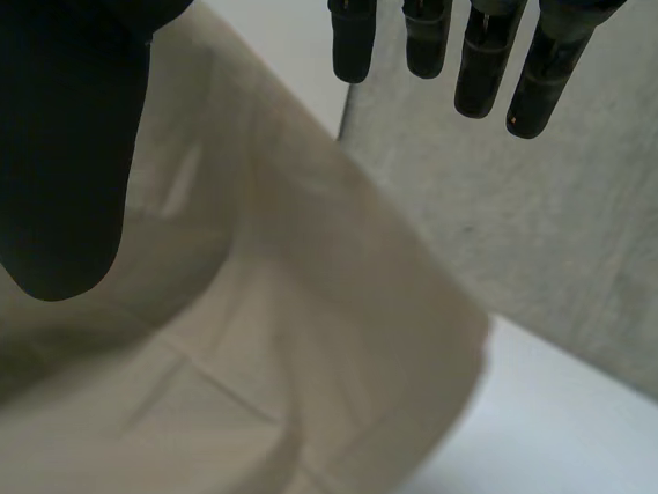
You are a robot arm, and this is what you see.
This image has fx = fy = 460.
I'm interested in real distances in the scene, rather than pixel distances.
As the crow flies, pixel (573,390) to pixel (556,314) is 133 millimetres.
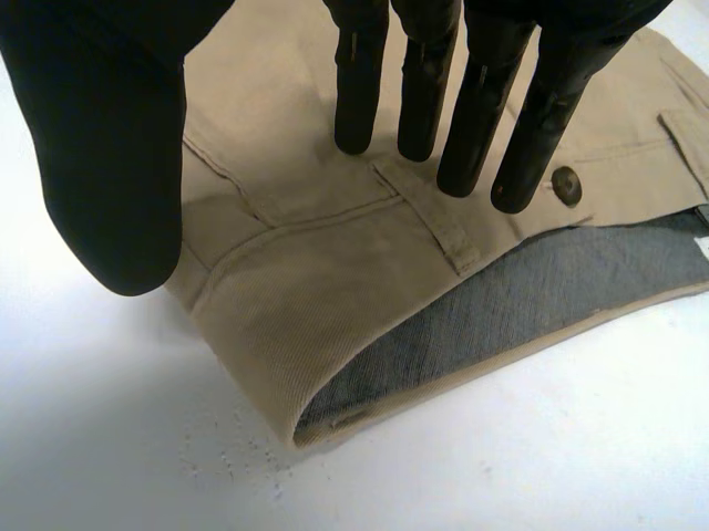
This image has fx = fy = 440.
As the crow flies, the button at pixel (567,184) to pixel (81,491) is 203 millimetres.
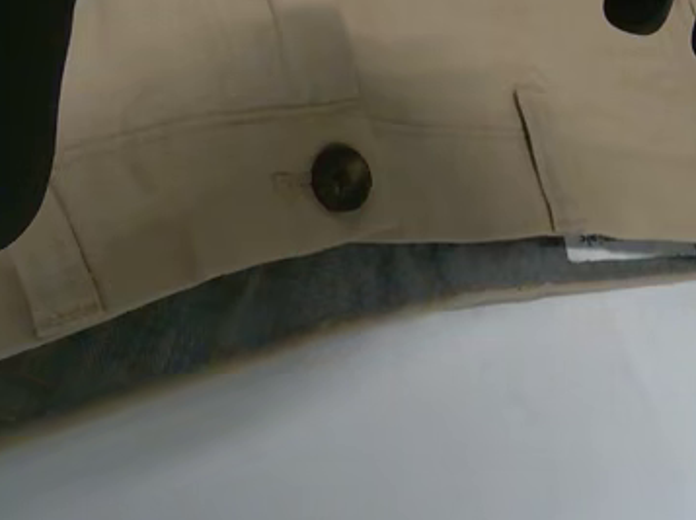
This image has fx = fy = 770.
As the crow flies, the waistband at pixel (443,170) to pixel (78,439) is 124 millimetres.
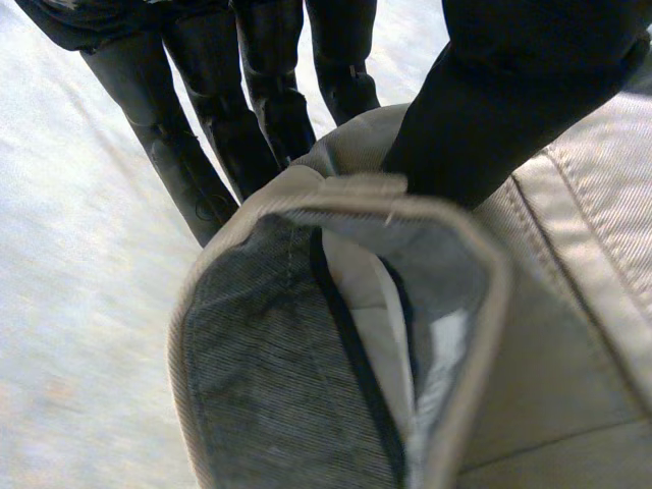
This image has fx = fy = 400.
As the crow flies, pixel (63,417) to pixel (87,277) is 200 millimetres.
